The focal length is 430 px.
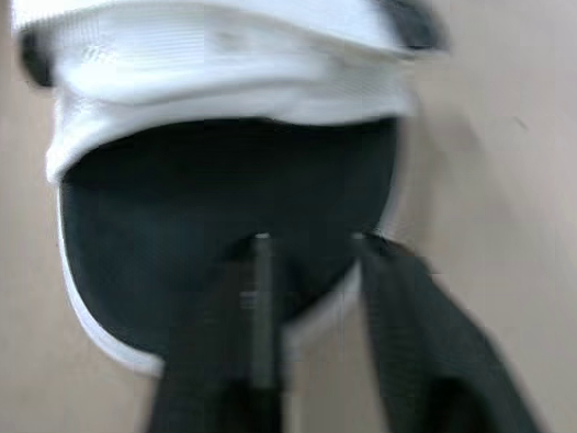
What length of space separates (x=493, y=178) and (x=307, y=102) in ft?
0.326

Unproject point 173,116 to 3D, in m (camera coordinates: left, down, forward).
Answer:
(0.024, -0.020, 0.087)

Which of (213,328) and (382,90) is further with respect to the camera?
(382,90)

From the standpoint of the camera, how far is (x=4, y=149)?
0.139 meters

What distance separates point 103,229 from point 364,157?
0.070 m

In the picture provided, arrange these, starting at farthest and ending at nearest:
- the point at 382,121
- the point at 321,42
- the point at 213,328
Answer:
the point at 382,121 → the point at 321,42 → the point at 213,328

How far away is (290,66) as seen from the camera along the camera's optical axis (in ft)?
0.299

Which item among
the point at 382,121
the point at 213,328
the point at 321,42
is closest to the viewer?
the point at 213,328

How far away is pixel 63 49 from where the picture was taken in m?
0.078

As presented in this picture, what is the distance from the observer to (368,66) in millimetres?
107

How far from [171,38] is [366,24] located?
4.8 centimetres

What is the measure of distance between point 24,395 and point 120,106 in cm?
7.8

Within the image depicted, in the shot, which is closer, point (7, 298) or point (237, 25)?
point (237, 25)

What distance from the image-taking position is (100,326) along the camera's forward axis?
95 mm

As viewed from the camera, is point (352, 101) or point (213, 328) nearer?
point (213, 328)

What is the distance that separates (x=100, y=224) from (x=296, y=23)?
2.43 inches

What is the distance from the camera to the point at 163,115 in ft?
0.282

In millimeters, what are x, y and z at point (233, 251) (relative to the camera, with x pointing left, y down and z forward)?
(12, 8, 94)

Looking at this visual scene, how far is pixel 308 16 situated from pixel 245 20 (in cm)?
1.5

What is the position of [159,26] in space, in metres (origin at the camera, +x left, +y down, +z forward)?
(0.024, -0.035, 0.078)

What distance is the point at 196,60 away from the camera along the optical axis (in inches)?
3.21

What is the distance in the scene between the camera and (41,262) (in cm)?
12.2

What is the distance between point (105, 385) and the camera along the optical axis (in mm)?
108
